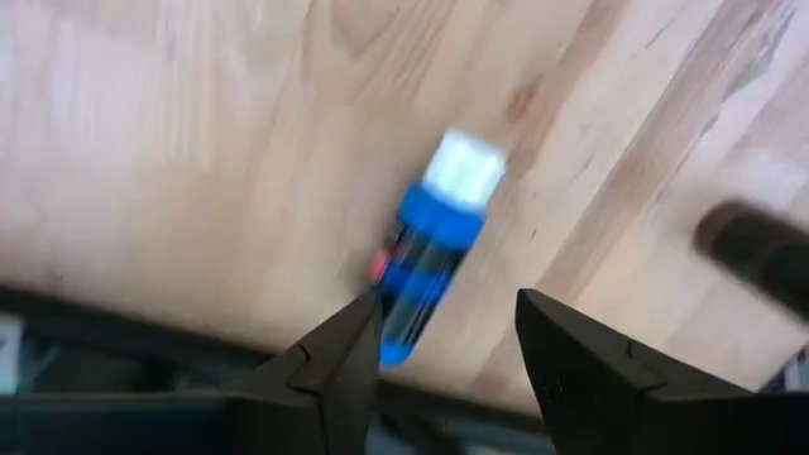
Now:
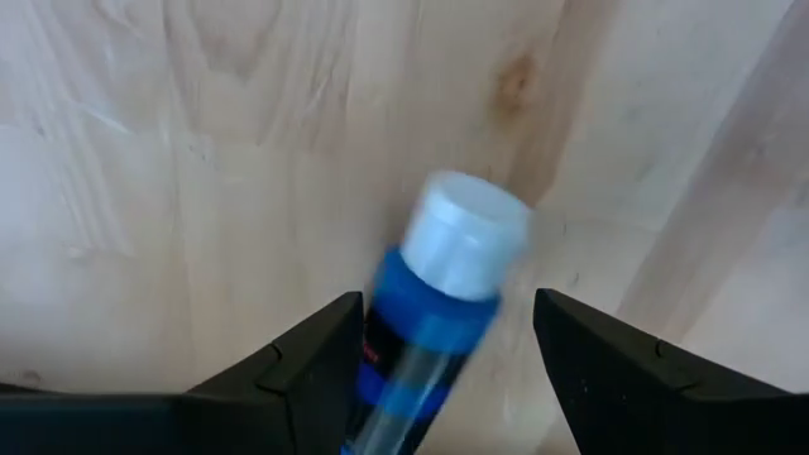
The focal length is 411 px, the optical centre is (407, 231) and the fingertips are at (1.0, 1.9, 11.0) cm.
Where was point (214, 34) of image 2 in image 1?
[342, 19]
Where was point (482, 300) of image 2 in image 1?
[477, 214]
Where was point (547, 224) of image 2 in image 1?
[526, 191]
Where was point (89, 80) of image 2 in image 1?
[231, 27]
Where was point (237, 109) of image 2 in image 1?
[340, 75]
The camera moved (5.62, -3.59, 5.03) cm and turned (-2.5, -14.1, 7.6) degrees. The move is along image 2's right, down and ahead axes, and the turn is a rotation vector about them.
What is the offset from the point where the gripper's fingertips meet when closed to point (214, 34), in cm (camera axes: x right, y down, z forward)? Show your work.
Same point in image 1: (342, 19)
Lens distortion: small
With the camera's turn undone = (342, 19) rotated by (2.5, 14.1, -7.6) degrees = (414, 3)
Parallax in x = 414 − 214 = 200 px
Pixels from centre = 414 − 407 = 7 px
Depth = (focal length × move right − pixels from centre × move ahead) / parallax = (411 × 5.62 − 7 × 5.03) / 200 = (2309.82 − 35.21) / 200 = 2274.61 / 200 = 11.4 cm
Right of the camera = (x − centre x) × depth / focal length = (214 − 407) × 11.4 / 411 = -5.4 cm
Down from the camera = (y − centre y) × depth / focal length = (34 − 231) × 11.4 / 411 = -5.5 cm
Offset = (right, down, depth) − fingertips = (-5.4, -5.5, 11.4) − (1.0, 1.9, 11.0) = (-6.4, -7.4, 0.4) cm
Between the fingers? no
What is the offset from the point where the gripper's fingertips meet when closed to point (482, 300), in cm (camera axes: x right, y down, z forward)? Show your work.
Same point in image 1: (477, 214)
Lens distortion: small
With the camera's turn undone = (477, 214) rotated by (2.5, 14.1, -7.6) degrees = (584, 177)
Parallax in y = 177 − 300 = -123 px
Pixels from centre = 177 − 231 = -54 px
Depth = (focal length × move down − pixels from centre × move ahead) / parallax = (411 × (-3.59) − (-54) × 5.03) / (-123) = (-1475.49 − (-271.62)) / (-123) = -1203.87 / (-123) = 9.8 cm
Right of the camera = (x − centre x) × depth / focal length = (482 − 407) × 9.8 / 411 = 1.8 cm
Down from the camera = (y − centre y) × depth / focal length = (300 − 231) × 9.8 / 411 = 1.6 cm
Offset = (right, down, depth) − fingertips = (1.8, 1.6, 9.8) − (1.0, 1.9, 11.0) = (0.8, -0.3, -1.2) cm
Between the fingers? yes
